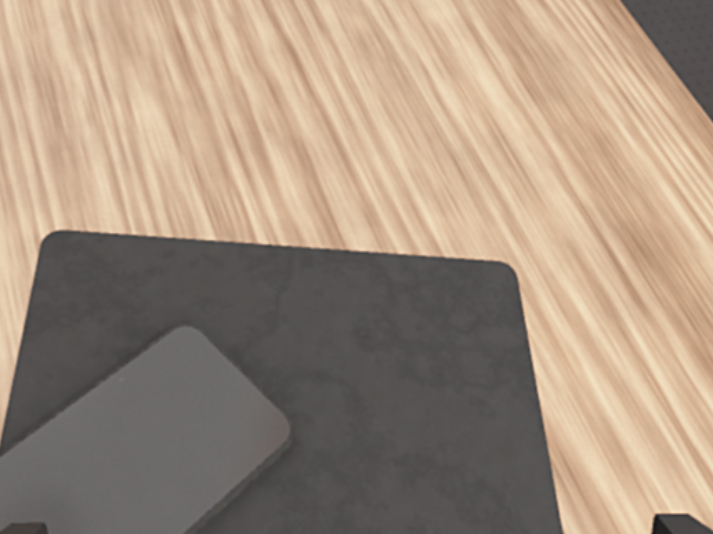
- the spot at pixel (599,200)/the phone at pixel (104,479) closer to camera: The phone at pixel (104,479).
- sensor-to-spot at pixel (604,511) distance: 324 millimeters.
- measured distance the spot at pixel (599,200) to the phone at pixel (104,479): 288 millimeters.
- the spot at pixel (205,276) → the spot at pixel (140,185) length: 60 millimeters.
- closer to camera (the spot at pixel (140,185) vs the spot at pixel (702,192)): The spot at pixel (140,185).
